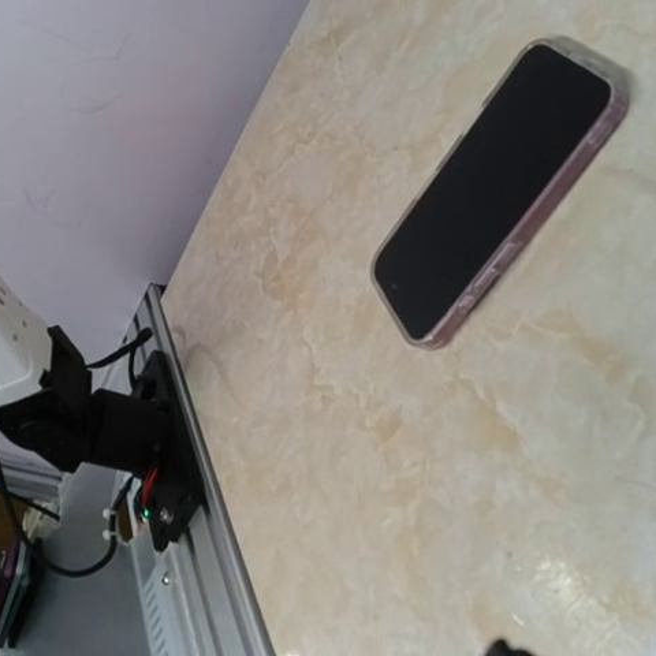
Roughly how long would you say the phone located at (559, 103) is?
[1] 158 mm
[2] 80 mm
[1] 158 mm
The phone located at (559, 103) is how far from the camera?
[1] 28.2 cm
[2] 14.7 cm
[1] 28.2 cm
